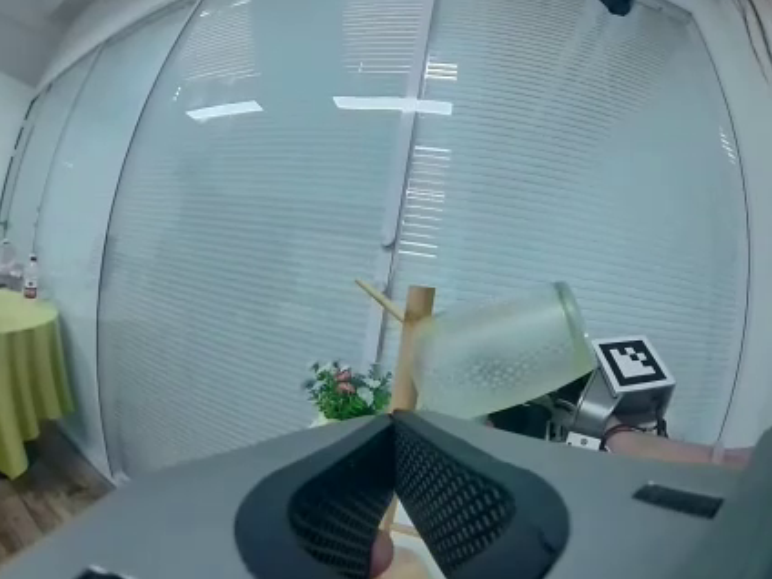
Q: width of the cup?
A) 0.035 meters B) 0.060 meters
A: B)
Q: Could you estimate how far the cup is from the camera?
A) 0.289 meters B) 0.137 meters C) 0.065 meters
A: B)
